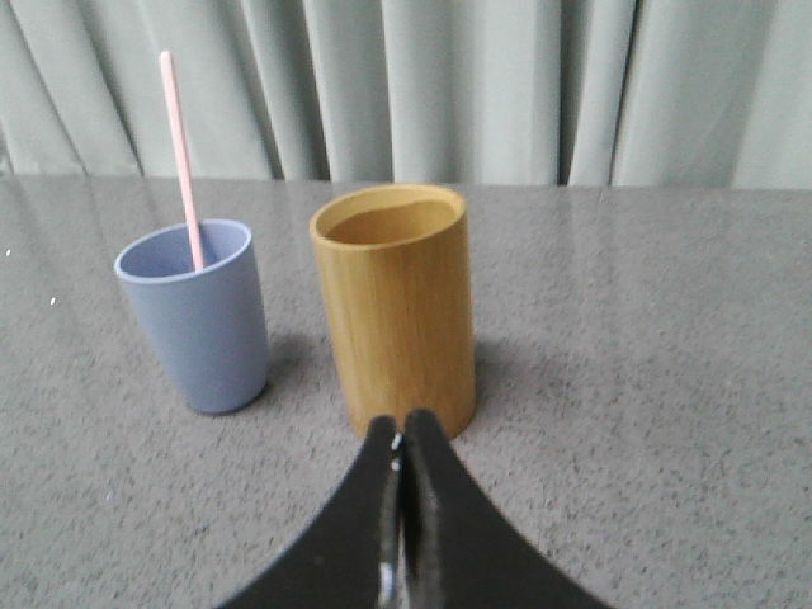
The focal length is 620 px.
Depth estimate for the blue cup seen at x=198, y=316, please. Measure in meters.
0.352 m

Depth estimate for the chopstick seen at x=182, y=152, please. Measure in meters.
0.399 m

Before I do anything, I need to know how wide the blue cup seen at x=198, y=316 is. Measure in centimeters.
6.8 cm

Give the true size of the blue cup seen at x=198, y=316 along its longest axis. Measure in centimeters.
12.2 cm

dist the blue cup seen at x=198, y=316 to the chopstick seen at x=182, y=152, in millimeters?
115 mm

